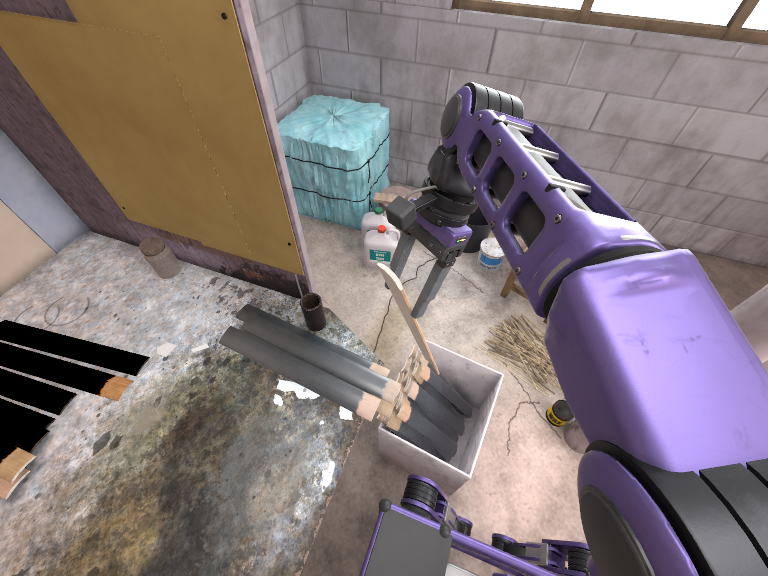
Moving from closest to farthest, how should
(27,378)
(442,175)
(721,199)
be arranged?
1. (442,175)
2. (27,378)
3. (721,199)

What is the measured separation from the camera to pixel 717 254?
2136mm

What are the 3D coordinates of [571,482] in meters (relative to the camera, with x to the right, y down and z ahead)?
(0.743, 0.771, 1.379)

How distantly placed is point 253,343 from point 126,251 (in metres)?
0.606

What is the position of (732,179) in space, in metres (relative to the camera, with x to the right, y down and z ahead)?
(1.817, -0.566, 1.815)

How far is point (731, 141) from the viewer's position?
169.8cm

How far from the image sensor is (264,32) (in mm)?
1738

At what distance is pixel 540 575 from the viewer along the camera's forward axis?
2.518ft

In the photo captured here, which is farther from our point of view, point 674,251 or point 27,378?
point 27,378

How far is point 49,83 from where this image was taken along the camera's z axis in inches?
28.36

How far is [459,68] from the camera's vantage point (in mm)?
1876

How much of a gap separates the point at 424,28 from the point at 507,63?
46.4 centimetres

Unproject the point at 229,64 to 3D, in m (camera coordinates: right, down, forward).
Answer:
(-0.242, -0.350, 0.545)

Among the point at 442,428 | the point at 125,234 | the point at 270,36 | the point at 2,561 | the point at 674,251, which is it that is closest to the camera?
the point at 674,251

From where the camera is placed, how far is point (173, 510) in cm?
70.2

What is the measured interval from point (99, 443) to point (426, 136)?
2.159 metres

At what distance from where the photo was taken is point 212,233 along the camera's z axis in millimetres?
934

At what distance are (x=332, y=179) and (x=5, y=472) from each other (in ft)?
5.577

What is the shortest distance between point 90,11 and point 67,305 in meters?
0.798

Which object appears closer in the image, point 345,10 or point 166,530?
point 166,530

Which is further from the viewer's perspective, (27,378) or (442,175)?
(27,378)

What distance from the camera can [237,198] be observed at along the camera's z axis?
78.7 cm

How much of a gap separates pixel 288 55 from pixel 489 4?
3.559 feet
